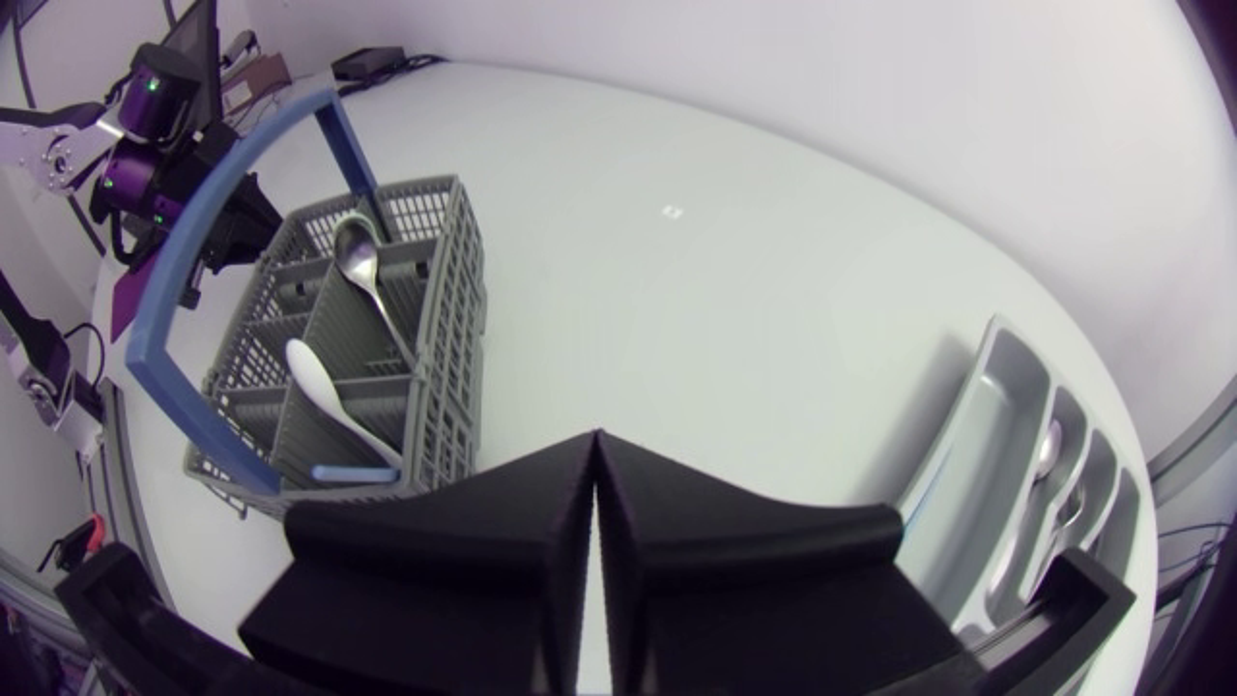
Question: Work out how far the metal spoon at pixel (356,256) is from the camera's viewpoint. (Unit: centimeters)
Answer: That's 24.1 cm.

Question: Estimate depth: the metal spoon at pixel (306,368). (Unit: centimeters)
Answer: I'd say 18.7 cm.

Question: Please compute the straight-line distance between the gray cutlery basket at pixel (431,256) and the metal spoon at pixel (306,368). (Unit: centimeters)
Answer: I'd say 11.4 cm.

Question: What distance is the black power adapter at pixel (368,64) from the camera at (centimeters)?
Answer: 81.2 cm.

